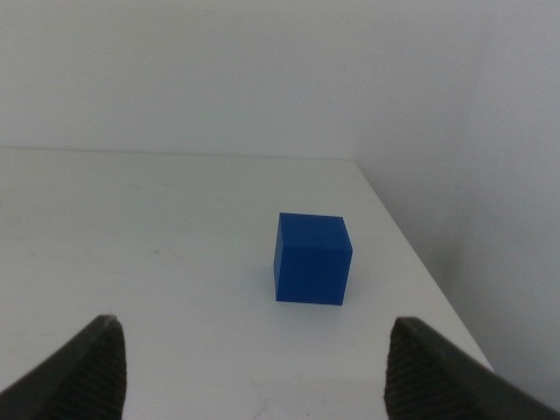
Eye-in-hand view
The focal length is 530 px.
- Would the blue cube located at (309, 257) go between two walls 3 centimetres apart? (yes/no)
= no
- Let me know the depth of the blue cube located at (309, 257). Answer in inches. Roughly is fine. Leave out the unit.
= 15
